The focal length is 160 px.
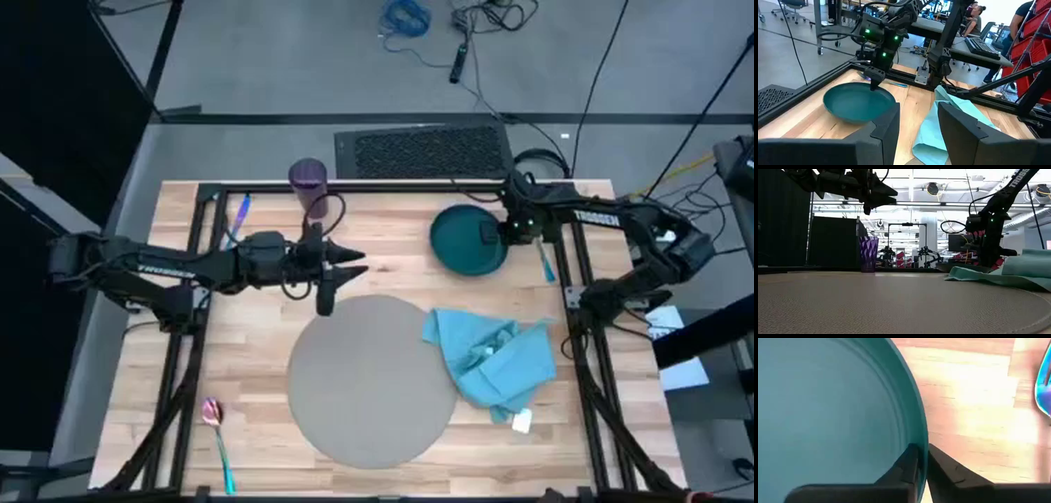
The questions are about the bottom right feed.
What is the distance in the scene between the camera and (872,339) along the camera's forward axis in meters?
0.11

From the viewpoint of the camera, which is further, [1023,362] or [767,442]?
[767,442]

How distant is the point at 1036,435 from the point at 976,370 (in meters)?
0.06

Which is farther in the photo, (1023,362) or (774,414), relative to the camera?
(774,414)

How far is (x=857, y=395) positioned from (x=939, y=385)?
59 mm

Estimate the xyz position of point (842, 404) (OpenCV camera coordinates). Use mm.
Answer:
(-47, -12, 120)

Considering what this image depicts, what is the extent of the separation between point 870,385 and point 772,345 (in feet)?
0.26

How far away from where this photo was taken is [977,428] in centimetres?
11.2

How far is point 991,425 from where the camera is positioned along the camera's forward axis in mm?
110

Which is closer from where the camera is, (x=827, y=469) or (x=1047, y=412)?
(x=1047, y=412)

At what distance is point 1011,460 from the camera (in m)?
0.11

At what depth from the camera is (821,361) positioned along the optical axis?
11.7 centimetres

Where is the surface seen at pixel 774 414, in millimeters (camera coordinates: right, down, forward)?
(-104, -5, 126)

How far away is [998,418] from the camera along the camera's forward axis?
10.9 centimetres

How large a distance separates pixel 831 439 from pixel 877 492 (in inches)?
4.11

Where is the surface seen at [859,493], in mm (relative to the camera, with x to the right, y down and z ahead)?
(-10, 16, 34)

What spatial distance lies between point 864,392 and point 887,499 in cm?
9.4

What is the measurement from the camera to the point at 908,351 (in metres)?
0.11

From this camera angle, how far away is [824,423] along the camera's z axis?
0.12 metres

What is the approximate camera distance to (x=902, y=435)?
11.5cm

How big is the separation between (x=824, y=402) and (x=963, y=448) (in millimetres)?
109
